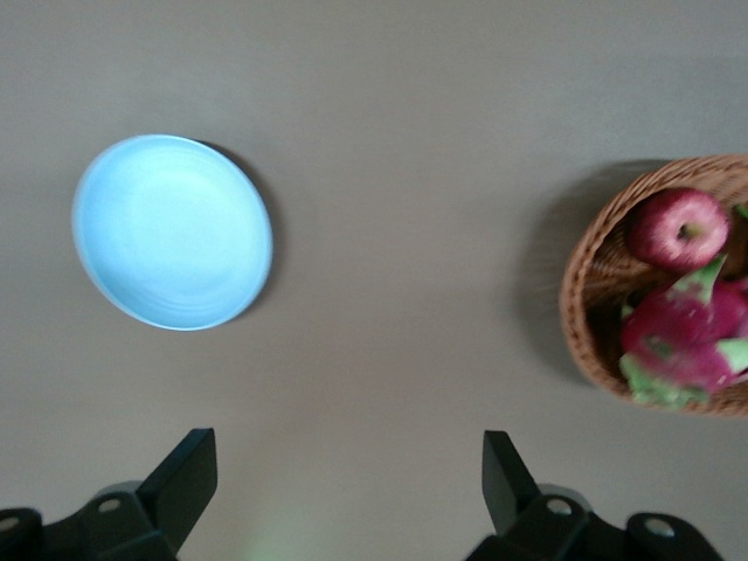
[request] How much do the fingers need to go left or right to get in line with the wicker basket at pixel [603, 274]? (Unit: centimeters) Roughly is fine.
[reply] right: 24 cm
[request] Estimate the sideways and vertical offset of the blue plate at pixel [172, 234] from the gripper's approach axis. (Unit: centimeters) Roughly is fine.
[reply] left: 20 cm, up: 9 cm
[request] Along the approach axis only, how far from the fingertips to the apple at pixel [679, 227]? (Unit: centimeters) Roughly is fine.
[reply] about 21 cm
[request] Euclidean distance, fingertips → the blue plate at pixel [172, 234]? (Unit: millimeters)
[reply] about 381 mm
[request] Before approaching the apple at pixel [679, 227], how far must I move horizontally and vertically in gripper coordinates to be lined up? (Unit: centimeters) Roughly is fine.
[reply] right: 26 cm, up: 9 cm
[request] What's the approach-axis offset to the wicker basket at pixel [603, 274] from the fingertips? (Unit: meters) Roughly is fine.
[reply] about 0.30 m
